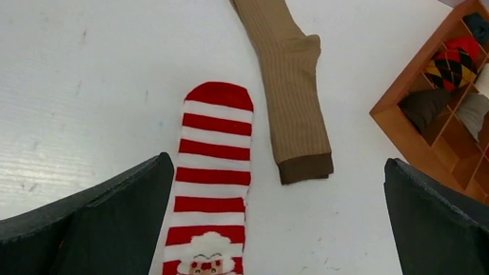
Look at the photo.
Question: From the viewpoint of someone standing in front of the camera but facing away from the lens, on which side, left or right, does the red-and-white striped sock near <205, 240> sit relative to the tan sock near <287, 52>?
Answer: left

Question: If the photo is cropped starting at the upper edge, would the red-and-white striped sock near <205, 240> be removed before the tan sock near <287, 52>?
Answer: no

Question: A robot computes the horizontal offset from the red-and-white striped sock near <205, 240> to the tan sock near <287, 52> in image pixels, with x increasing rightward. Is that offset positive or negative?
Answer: positive

